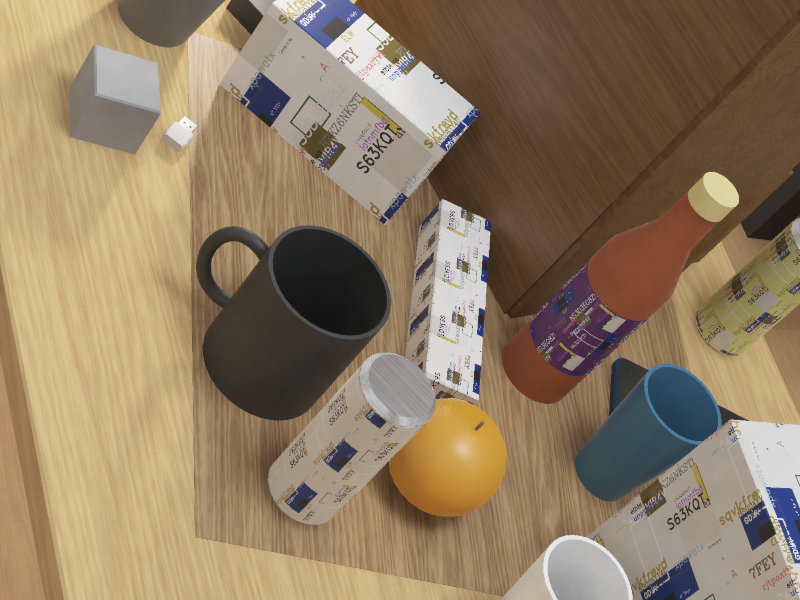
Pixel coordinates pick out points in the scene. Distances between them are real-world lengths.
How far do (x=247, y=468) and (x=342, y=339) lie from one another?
0.111 metres

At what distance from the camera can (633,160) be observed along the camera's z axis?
3.950 ft

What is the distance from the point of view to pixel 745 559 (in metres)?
1.023

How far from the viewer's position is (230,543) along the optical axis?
1.066 metres

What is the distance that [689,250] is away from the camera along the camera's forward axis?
1.176 meters

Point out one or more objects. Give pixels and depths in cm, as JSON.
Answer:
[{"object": "plug", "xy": [179, 134], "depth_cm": 124.1}]

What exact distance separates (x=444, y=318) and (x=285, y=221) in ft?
0.459

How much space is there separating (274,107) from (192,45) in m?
0.086

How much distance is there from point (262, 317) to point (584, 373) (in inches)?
11.42

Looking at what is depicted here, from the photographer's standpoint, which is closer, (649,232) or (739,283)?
(649,232)

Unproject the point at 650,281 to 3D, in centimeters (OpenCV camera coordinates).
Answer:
(17.4, -1.3, 118.3)

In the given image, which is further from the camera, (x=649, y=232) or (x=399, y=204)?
(x=399, y=204)

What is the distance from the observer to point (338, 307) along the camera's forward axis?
1.161m

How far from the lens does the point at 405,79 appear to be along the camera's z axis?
1.272 metres

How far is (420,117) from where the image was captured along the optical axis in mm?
1255

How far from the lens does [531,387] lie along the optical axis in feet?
4.177

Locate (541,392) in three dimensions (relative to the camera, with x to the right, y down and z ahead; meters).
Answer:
(0.106, 0.069, 1.274)

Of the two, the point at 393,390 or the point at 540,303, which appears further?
the point at 540,303
